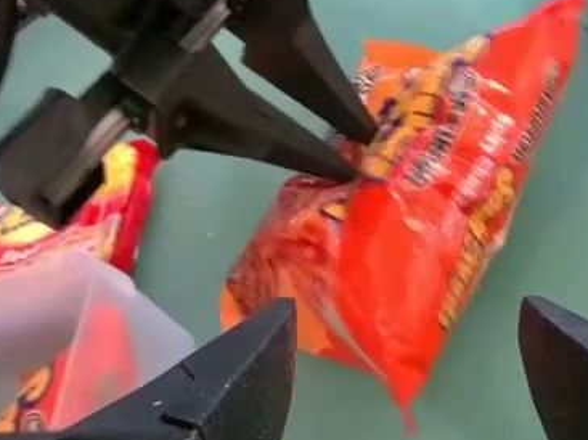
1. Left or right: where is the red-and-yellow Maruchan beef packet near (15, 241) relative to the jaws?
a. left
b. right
a
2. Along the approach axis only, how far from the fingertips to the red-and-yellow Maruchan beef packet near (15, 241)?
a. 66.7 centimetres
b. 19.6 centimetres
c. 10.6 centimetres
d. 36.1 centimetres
b
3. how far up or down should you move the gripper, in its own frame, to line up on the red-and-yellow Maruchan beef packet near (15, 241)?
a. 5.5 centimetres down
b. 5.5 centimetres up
a
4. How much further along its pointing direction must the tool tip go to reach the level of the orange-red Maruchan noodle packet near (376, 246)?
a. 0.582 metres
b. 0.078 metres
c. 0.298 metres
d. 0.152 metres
b
